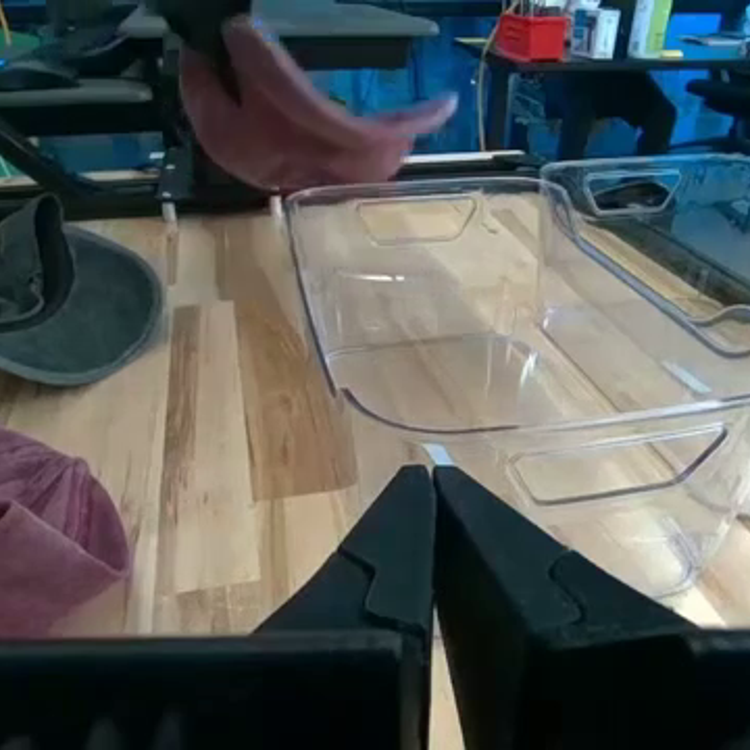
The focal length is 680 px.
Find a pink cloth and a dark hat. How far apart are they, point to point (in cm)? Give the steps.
Pink cloth: pixel (286, 138), depth ≈ 45.2 cm
Dark hat: pixel (40, 305), depth ≈ 46.9 cm
Difference across the image ≈ 20.6 cm
Depth difference = 46.9 - 45.2 = 1.7 cm
Total distance = sqrt(difference across the image^2 + depth difference^2) = sqrt(20.6^2 + 1.7^2) = 20.7 cm
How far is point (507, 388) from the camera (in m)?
0.41
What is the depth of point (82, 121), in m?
0.98
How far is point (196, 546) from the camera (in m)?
0.30
